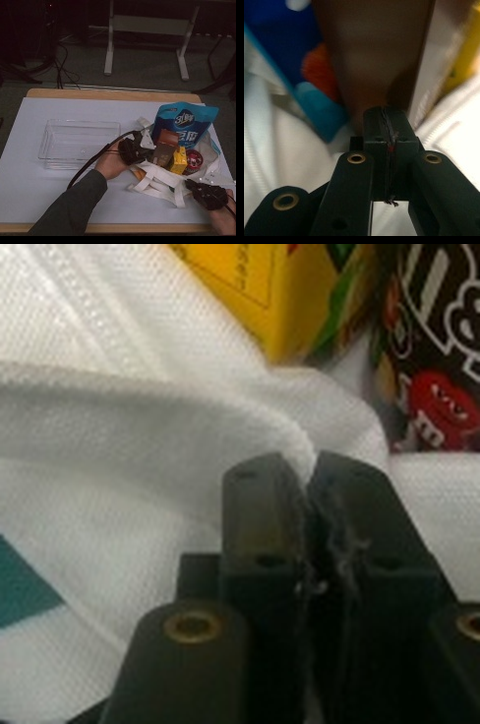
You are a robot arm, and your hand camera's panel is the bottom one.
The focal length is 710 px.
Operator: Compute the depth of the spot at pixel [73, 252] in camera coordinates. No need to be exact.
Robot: 0.09 m
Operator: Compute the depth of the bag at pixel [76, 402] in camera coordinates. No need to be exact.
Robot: 0.08 m
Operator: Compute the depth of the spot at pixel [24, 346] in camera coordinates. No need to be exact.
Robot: 0.09 m
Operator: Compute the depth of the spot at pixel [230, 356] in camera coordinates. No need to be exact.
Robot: 0.09 m
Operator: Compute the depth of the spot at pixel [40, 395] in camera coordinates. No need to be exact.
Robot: 0.08 m
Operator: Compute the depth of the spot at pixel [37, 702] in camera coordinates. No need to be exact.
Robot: 0.09 m
